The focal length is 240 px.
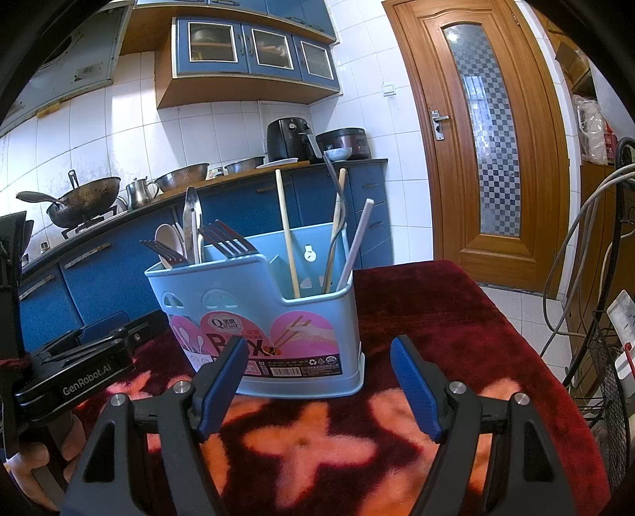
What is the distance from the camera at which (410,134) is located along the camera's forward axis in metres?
1.198

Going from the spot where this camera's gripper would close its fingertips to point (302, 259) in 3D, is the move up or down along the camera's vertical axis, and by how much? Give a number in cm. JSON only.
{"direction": "up", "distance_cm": 5.1}

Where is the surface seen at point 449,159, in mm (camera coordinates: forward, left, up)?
(1115, -739, 653)

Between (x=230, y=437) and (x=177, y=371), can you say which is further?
(x=177, y=371)

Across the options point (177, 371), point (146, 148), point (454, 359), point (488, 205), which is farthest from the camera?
point (488, 205)

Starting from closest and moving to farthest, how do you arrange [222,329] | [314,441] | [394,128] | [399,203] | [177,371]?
1. [314,441]
2. [222,329]
3. [177,371]
4. [394,128]
5. [399,203]

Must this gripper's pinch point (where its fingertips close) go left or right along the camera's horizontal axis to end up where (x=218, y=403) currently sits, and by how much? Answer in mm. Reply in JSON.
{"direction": "left", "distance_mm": 37}

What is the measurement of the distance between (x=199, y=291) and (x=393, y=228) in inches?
60.72

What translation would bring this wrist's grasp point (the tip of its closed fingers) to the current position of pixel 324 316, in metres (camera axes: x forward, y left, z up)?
(0.041, -0.003, 0.008)

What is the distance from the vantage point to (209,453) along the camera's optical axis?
0.482ft

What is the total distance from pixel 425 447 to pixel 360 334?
0.534 ft

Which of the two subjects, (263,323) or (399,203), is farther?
(399,203)

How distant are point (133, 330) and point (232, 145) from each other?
133.9 cm

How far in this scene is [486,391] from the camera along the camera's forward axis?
0.519ft

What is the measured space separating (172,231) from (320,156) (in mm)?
1048

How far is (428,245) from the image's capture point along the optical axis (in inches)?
56.99

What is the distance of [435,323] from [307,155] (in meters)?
1.119

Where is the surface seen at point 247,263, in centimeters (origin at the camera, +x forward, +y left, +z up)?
(15.7, 4.7, 0.8)

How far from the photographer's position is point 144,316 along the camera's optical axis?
0.143m

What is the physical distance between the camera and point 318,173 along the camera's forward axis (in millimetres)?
988

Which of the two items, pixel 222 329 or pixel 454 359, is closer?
pixel 222 329

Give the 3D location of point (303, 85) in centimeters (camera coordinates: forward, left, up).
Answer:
(109.8, 8.6, 111.1)

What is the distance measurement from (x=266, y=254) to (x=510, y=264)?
4.749 ft

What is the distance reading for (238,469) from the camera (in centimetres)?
13.3

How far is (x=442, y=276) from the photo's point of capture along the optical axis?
0.365 metres

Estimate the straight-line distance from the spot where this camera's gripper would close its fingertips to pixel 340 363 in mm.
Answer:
71

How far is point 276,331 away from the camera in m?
0.178
